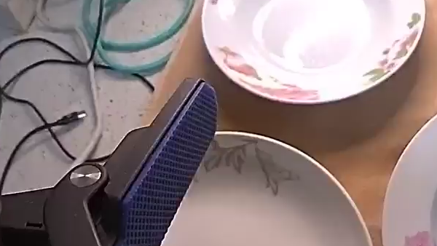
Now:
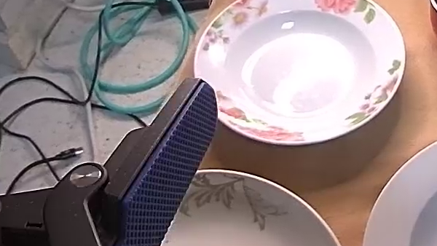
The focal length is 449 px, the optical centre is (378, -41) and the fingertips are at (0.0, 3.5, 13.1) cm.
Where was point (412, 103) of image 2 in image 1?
[433, 58]
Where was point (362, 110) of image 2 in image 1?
[380, 66]
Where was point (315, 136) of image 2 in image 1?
[330, 94]
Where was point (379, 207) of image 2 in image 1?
[399, 171]
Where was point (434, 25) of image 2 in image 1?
out of view
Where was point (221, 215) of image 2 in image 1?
[232, 180]
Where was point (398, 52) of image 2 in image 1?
[418, 5]
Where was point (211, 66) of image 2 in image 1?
[220, 20]
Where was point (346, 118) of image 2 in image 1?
[364, 75]
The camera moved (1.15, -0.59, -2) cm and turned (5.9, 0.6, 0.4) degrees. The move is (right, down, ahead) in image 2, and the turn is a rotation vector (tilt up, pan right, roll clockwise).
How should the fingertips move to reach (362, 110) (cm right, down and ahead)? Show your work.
Match in image 1: (380, 66)
Lens distortion: too large to triangulate
Estimated depth ~ 32.5 cm
Right of the camera ~ -1.2 cm
Down from the camera ~ 11.4 cm
From the fingertips = (right, down, depth) - fingertips = (-1.2, 11.4, 32.5) - (0.0, 3.5, 13.1) = (-1.2, 7.9, 19.4) cm
Between the fingers? no
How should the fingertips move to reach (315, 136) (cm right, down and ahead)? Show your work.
Match in image 1: (330, 94)
Lens distortion: too large to triangulate
Estimated depth ~ 30.0 cm
Right of the camera ~ -4.5 cm
Down from the camera ~ 12.6 cm
From the fingertips = (right, down, depth) - fingertips = (-4.5, 12.6, 30.0) - (0.0, 3.5, 13.1) = (-4.5, 9.1, 16.9) cm
Between the fingers? no
